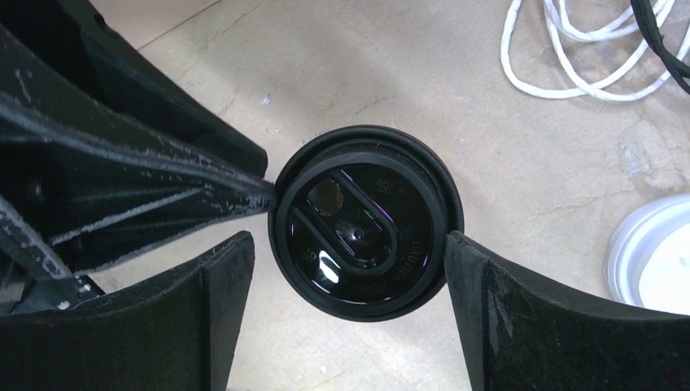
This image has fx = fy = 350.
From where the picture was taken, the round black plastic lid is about 14.9 cm away.
